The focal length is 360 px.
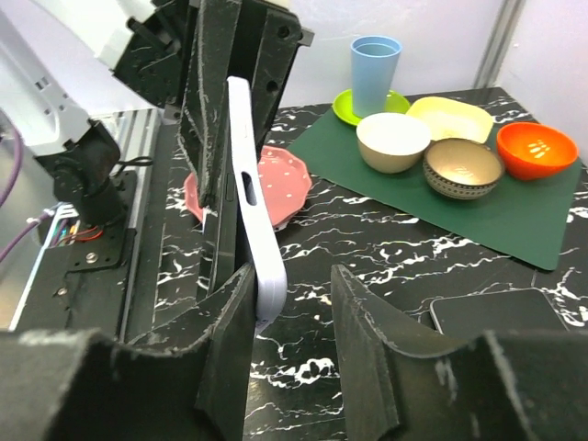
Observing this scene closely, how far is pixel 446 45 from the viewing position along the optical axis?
2.449 ft

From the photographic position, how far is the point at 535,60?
686mm

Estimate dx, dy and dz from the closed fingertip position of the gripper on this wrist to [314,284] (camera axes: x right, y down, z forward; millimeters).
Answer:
(24, 57, 313)

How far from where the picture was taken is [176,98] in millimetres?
254

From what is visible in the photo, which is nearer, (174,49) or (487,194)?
(174,49)

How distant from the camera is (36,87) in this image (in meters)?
0.38

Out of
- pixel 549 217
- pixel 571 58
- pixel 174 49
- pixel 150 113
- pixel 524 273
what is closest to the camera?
pixel 174 49

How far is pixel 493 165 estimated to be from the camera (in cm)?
52.8

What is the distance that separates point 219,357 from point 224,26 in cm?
19.4

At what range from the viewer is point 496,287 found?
45.4 centimetres

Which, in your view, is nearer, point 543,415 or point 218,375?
point 543,415

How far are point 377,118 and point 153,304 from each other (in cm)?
44.6

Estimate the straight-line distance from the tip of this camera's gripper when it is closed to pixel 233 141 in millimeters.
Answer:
66

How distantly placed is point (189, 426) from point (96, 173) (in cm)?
45.9

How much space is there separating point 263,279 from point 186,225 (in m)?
0.43

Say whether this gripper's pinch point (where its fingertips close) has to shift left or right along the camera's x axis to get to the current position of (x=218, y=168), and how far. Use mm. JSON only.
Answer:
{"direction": "left", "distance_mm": 43}

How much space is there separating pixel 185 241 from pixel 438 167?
39.9cm

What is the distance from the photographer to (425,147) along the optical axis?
543 mm

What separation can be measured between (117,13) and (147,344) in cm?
31.7

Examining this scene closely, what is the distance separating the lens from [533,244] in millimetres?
493

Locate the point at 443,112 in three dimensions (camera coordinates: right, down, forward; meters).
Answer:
(0.279, -0.214, 0.685)

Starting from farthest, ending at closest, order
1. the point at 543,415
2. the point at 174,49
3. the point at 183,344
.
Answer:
the point at 174,49 → the point at 183,344 → the point at 543,415

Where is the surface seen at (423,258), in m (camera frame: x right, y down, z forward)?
(0.170, 0.046, 0.486)

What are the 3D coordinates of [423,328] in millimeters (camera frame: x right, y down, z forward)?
(29, 24, 83)

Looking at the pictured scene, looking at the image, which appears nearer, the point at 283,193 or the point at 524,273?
the point at 524,273

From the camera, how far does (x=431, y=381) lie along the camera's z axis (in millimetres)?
47

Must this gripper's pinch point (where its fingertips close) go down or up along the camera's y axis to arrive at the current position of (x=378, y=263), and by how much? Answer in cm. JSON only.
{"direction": "down", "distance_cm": 3.3}
